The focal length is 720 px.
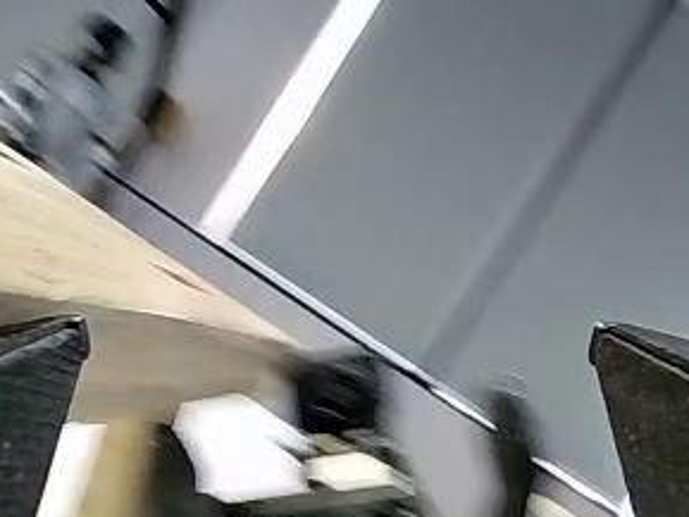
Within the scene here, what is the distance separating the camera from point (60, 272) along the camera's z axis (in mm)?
115

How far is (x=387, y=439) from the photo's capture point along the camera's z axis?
28.0 centimetres

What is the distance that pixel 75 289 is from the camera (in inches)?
4.44

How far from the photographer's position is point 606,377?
96 mm
